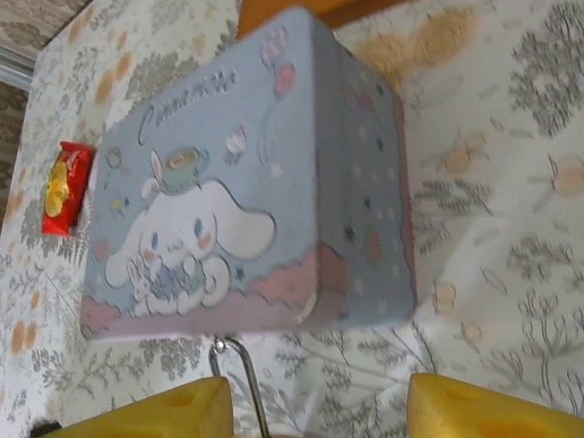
The camera is separated from the spot at pixel (257, 229) by 16.9 cm.
Looking through the camera, the spot at pixel (180, 230) is about 20.4 cm away.
Of the spot at pixel (566, 274) and the spot at pixel (110, 33), nearest the camera position is the spot at pixel (566, 274).
The distance between the lens and the spot at pixel (9, 285) is 58.0 cm.
From the look of it, the spot at pixel (543, 105) is 17.8 cm from the camera.
The depth at the spot at pixel (396, 66) is 23.4 cm.
